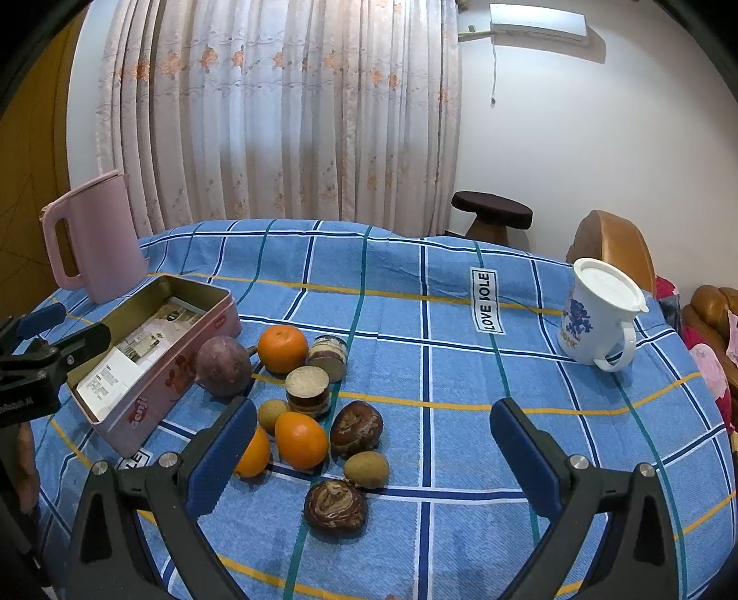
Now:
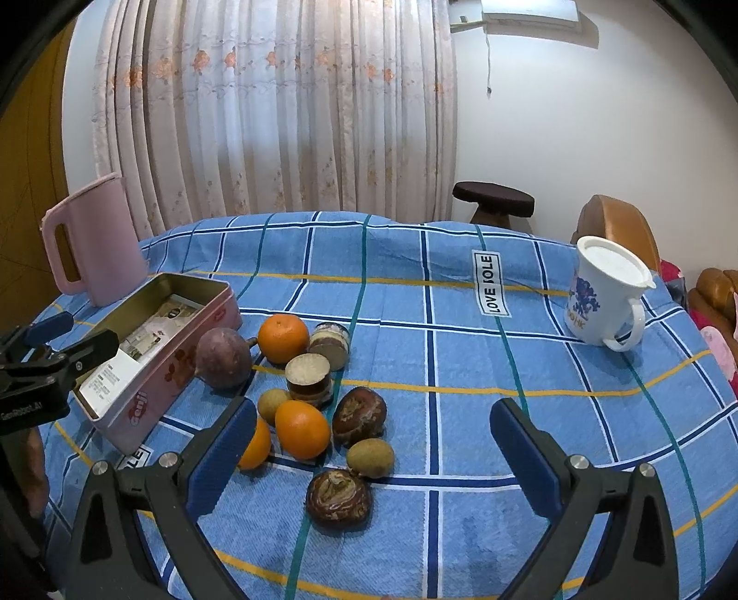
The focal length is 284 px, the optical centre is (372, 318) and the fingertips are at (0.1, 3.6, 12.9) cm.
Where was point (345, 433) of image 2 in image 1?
[342, 445]
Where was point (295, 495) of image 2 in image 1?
[293, 502]
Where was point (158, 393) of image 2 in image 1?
[158, 398]
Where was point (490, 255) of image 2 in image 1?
[487, 272]
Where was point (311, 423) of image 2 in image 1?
[310, 434]
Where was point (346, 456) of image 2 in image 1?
[343, 467]
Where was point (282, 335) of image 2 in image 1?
[282, 346]
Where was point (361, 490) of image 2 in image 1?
[357, 500]
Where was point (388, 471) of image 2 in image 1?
[383, 483]
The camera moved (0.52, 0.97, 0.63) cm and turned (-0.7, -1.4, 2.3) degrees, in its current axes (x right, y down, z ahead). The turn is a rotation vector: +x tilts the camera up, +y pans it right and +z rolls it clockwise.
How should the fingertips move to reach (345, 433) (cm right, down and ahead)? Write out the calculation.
In image 1: (342, 445)
Lens distortion: small
With the camera's turn undone = (342, 445) rotated by (0.7, 1.4, -2.3) degrees = (354, 442)
Disparity in x = 354 - 345 = 9 px, too small to triangulate
Estimated depth ~ 16.7 cm
Right of the camera ~ -1.7 cm
Down from the camera ~ 7.2 cm
Offset = (right, down, depth) - fingertips = (-1.7, 7.2, 16.7) - (0.1, 3.6, 12.9) = (-1.8, 3.6, 3.8) cm
Would closing now pinch that exact spot? no
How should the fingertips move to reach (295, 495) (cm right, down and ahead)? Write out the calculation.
In image 1: (293, 502)
Lens distortion: large, but it mostly cancels out here
With the camera's turn undone = (293, 502) rotated by (0.7, 1.4, -2.3) degrees = (308, 499)
Disparity in x = 308 - 295 = 13 px
Pixels from centre = 308 - 372 = -64 px
Depth = (focal length * move right - pixels from centre * move ahead) / disparity = (284 * 0.52 - (-64) * 0.63) / 13 = (147.68 - (-40.32)) / 13 = 188 / 13 = 14.5 cm
Right of the camera ~ -4.7 cm
Down from the camera ~ 10.9 cm
Offset = (right, down, depth) - fingertips = (-4.7, 10.9, 14.5) - (0.1, 3.6, 12.9) = (-4.8, 7.3, 1.6) cm
Would closing now pinch that exact spot? no
